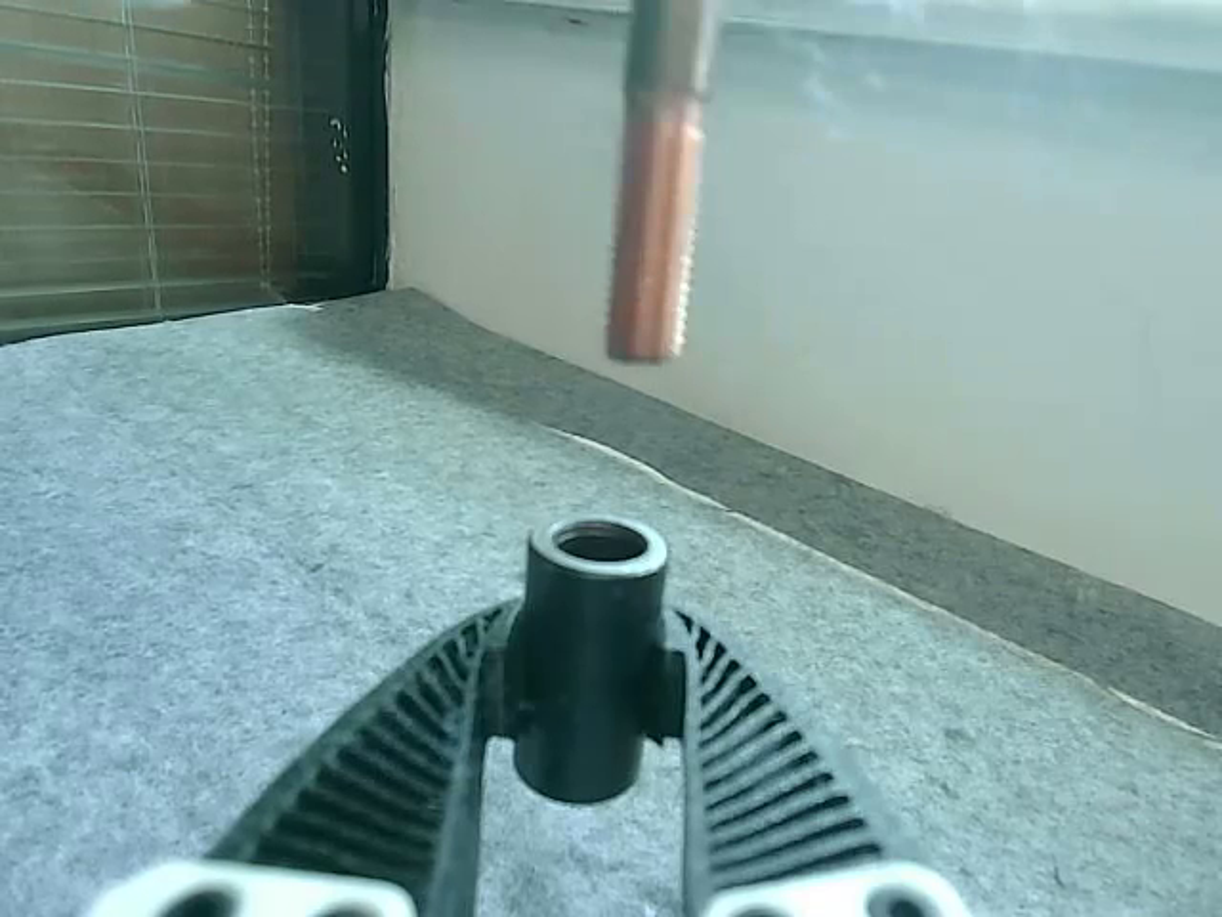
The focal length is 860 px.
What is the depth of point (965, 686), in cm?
35.6
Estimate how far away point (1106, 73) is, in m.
0.394
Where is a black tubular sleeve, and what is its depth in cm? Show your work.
Position in the image: (592, 650)
Endpoints: (581, 803), (589, 519)
Apparent size = √((589 - 581)² + (803 - 519)²) = 284 px
True size ≈ 4.0 cm
Distance from the camera = focal length × true size / apparent size = 860 × 4.0 / 284 = 12.1 cm
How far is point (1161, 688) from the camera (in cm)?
36.9
